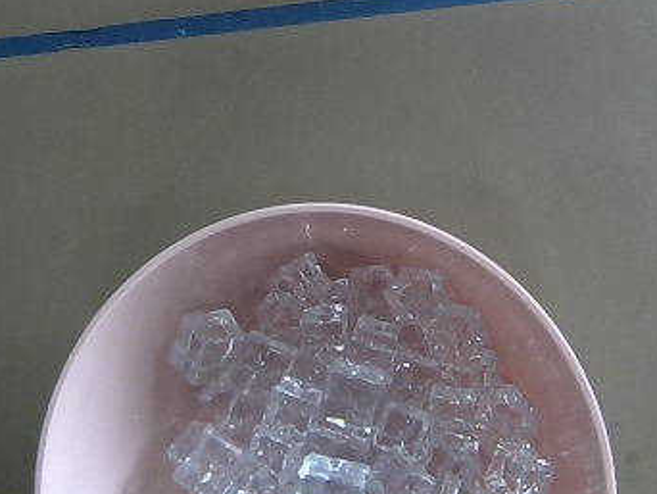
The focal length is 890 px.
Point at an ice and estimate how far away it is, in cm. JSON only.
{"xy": [208, 337], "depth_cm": 37.1}
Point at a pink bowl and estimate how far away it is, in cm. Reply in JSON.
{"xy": [104, 491], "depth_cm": 35.2}
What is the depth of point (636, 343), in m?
0.40
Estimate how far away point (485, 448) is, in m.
0.36
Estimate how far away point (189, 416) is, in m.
0.38
